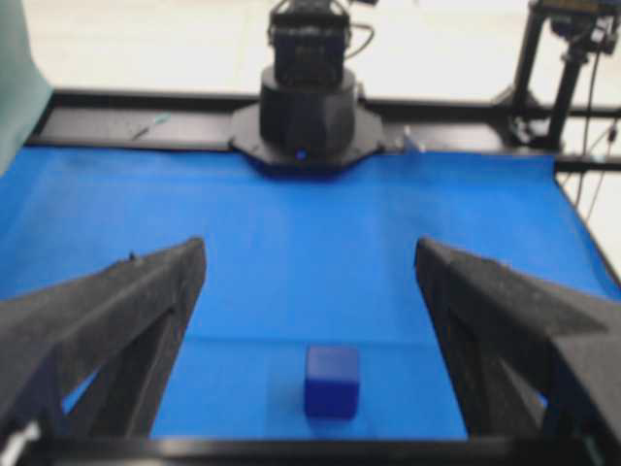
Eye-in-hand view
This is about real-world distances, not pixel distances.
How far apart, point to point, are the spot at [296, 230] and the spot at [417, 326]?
0.183 meters
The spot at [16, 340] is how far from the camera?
0.094 meters
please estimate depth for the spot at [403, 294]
0.595 meters
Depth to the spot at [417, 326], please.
0.559 meters
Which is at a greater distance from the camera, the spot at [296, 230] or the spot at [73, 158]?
the spot at [73, 158]
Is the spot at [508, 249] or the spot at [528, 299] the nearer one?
the spot at [528, 299]
